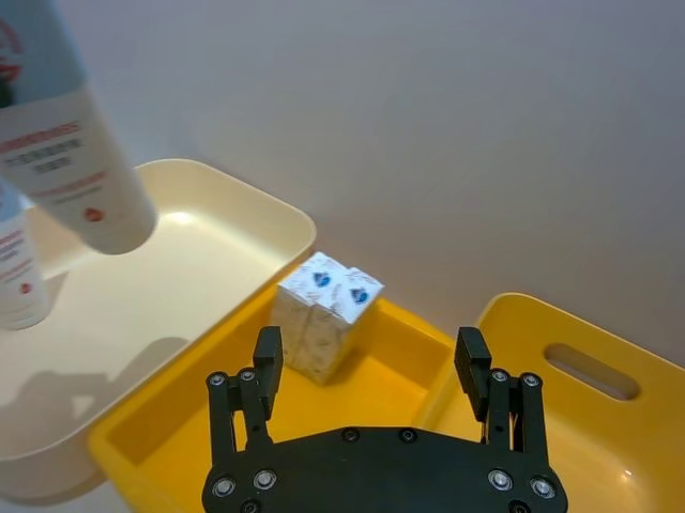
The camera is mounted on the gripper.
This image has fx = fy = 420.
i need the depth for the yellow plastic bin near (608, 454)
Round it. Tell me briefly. I'd estimate 15 inches.
